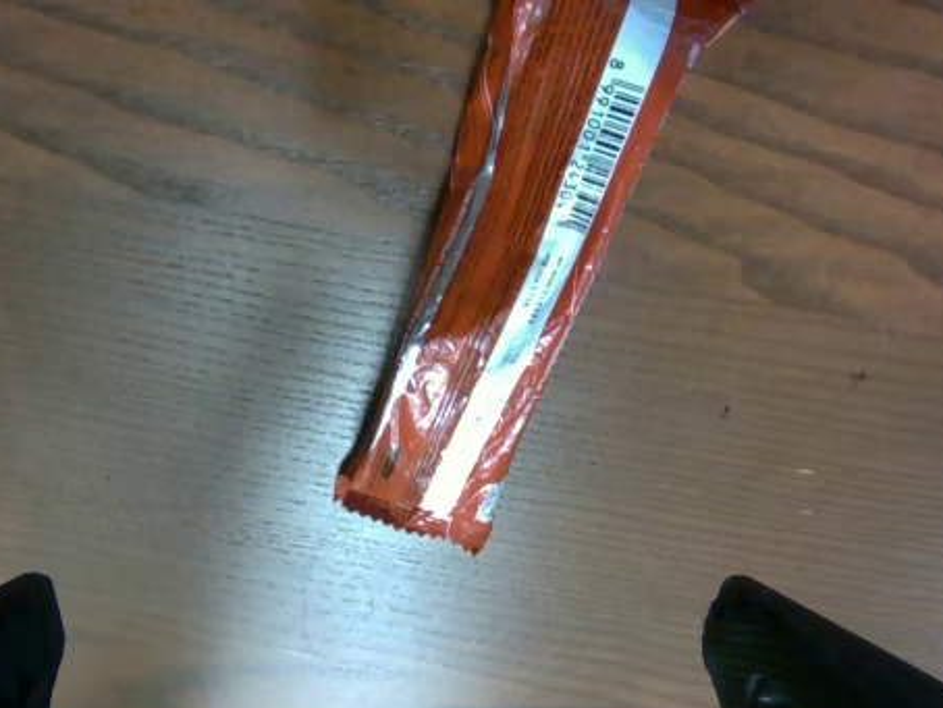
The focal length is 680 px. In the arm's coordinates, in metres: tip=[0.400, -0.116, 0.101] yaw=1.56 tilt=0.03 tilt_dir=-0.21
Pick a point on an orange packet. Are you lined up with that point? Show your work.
Orange packet: pixel (590, 59)
Going straight down, the gripper lands at: (380, 310)
Error right in the picture ≈ 0.040 m
Error up in the picture ≈ 0.067 m
Picture right, in the arm's axes = (cos(yaw), sin(yaw)) = (cos(1.56), sin(1.56)) = (0.011, 1.000)
Picture up, in the arm's axes = (-sin(yaw), cos(yaw)) = (-1.000, 0.011)
Move = error right × picture right + error up × picture up = 0.040 × (0.011, 1.000) + 0.067 × (-1.000, 0.011) = (-0.067, 0.041) m
Goal = tip + move = (0.400, -0.116) + (-0.067, 0.041) = (0.333, -0.075) m
Length of the move = √((-0.067)² + 0.041²) = 0.079 m
Lined up (within 0.02 m)? 0.079 ≥ 0.02, so no
